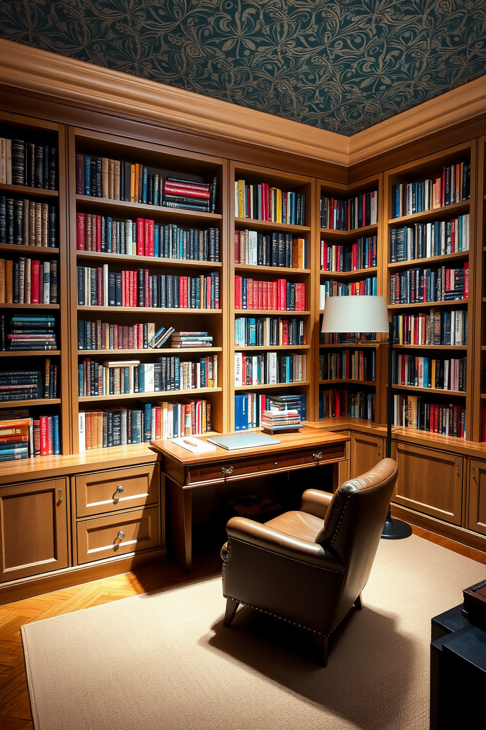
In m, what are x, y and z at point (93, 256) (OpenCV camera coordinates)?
(-0.95, -0.69, 3.00)

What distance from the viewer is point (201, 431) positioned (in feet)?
11.4

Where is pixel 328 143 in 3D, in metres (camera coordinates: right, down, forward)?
(0.69, -1.77, 3.74)

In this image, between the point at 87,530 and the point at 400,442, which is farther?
the point at 400,442

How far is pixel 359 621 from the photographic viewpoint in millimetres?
2396

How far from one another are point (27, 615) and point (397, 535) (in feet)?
7.90

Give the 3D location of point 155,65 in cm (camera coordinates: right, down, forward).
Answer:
(-51, -175, 273)

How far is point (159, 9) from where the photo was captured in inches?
89.7

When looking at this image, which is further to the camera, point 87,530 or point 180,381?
point 180,381

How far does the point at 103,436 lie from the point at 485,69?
128 inches

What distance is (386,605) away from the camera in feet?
8.36

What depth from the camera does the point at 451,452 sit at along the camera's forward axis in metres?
3.22

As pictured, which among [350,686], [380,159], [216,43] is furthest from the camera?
[380,159]

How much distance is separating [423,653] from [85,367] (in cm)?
241

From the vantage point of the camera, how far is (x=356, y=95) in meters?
3.11

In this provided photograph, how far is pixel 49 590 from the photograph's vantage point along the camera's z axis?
2.67m

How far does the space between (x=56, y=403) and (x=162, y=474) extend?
790 millimetres

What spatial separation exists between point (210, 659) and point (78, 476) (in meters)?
1.22

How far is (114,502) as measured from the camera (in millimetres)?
2830

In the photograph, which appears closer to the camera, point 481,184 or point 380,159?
point 481,184

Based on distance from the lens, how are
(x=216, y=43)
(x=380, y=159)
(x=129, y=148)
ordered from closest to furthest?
(x=216, y=43), (x=129, y=148), (x=380, y=159)

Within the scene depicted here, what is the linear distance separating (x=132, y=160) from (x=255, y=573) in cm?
282

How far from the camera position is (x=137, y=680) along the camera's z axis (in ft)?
6.49
